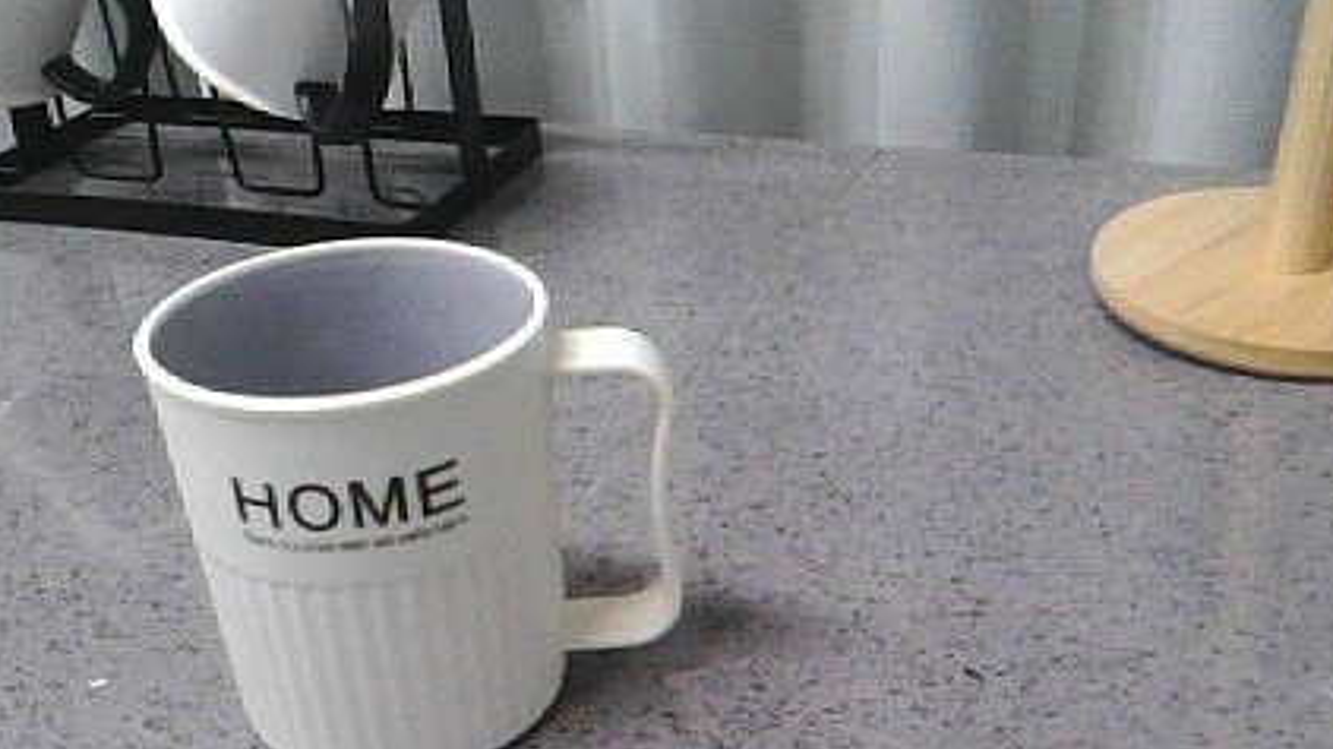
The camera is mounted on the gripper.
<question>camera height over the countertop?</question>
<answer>The camera is at 22.4 centimetres.</answer>
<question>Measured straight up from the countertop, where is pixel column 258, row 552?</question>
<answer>It's 6.2 centimetres up.</answer>
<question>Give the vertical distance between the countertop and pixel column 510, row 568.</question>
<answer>It's 4.8 centimetres up.</answer>
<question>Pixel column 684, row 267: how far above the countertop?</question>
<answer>Its height is 0.0 centimetres.</answer>
